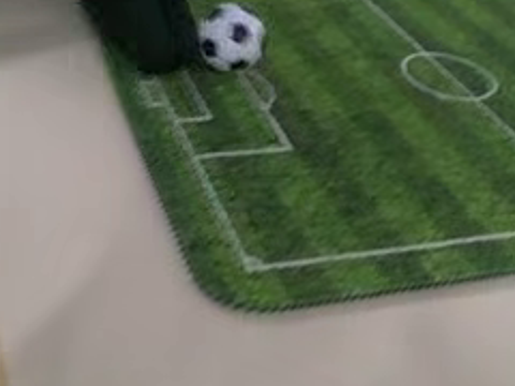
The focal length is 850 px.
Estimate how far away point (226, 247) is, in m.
0.204
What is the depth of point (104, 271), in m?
0.196
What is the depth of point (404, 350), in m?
0.181
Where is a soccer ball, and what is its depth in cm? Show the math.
Position in the image: (232, 33)
Edge pixels: (232, 5), (232, 69)
Apparent size = 69 − 5 = 64 px
Actual size ≈ 2.1 cm
Depth = focal length × actual size / apparent size = 850 × 2.1 / 64 = 27.9 cm
